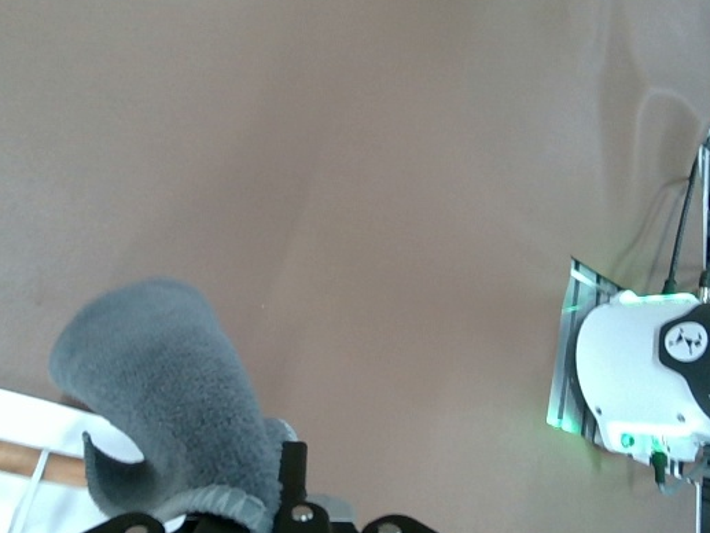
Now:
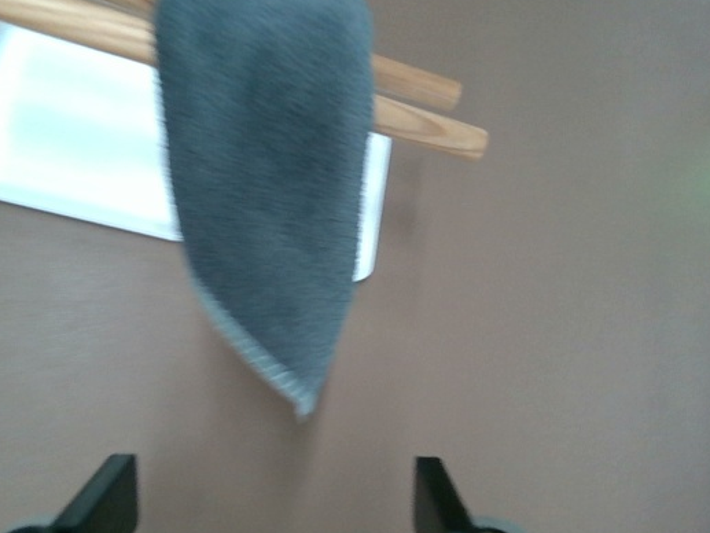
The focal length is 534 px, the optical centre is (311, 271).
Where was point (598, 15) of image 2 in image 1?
[434, 320]
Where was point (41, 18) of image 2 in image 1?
out of view
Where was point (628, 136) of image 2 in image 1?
[441, 437]
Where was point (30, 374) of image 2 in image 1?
out of view
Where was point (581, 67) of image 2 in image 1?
[411, 372]
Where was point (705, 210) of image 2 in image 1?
[494, 503]
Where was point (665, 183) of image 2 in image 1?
[465, 480]
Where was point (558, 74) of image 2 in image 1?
[390, 380]
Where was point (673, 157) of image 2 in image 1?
[476, 454]
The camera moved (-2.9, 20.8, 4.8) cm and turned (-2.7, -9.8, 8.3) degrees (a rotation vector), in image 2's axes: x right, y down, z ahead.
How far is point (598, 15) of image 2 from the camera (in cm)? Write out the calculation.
Match in image 1: (434, 320)
Lens distortion: small
With the camera's turn undone = (434, 320) rotated by (2.7, 9.8, -8.3) degrees = (539, 271)
Parallax in y = 271 − 15 = 256 px
Pixels from centre = 271 − 271 = 0 px
Depth = (focal length × move down − pixels from centre × move ahead) / parallax = (534 × 20.8 − 0 × 4.8) / 256 = (11107.2 − 0) / 256 = 11107.2 / 256 = 43.4 cm
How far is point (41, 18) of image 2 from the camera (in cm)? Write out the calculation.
Match in image 1: out of view, so can't triangulate
Estimated depth ≈ 17.8 cm
